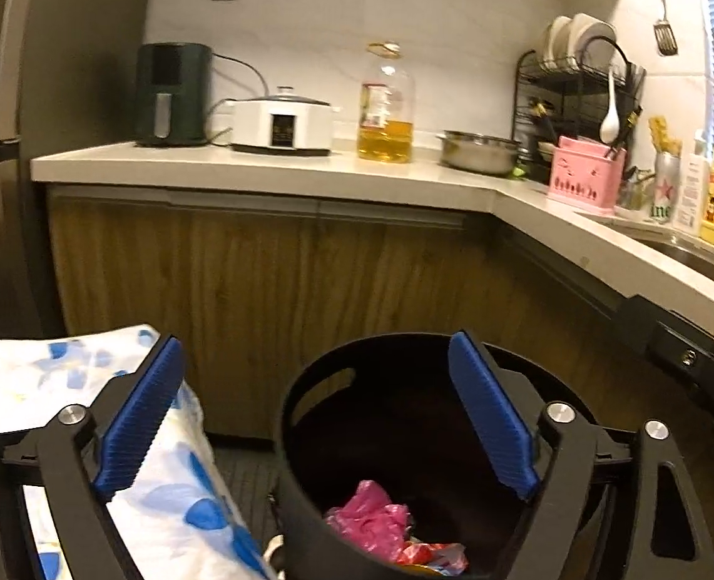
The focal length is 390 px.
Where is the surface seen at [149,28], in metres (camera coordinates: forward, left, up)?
(0.913, 0.687, 0.863)

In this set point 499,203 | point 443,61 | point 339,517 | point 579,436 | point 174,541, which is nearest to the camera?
point 579,436

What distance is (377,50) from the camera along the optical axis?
0.893 m

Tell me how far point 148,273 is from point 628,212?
1138 millimetres

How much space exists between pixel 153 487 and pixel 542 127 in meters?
1.378

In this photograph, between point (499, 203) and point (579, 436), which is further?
point (499, 203)

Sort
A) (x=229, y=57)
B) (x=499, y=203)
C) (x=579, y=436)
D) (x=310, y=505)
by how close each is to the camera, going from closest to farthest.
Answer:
(x=579, y=436) < (x=310, y=505) < (x=499, y=203) < (x=229, y=57)

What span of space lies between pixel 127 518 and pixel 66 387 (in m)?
0.171

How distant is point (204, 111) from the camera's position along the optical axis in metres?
0.930

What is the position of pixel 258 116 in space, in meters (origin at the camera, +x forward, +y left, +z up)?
(0.819, 0.232, 0.412)

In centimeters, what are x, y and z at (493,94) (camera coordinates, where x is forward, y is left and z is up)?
(115.1, -49.7, 66.0)

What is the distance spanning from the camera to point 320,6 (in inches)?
38.35

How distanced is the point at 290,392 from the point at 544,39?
1.216 metres

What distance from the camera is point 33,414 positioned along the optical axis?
0.234 metres

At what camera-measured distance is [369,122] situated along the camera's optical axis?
3.127 ft

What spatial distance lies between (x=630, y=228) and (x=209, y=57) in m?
1.150

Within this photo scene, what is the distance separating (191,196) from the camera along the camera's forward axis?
658mm

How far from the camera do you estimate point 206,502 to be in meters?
0.228

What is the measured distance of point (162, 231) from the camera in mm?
680

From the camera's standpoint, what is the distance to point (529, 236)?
0.607 meters

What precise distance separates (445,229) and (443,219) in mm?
20

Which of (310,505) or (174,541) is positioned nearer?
(310,505)

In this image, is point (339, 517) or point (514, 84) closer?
point (339, 517)
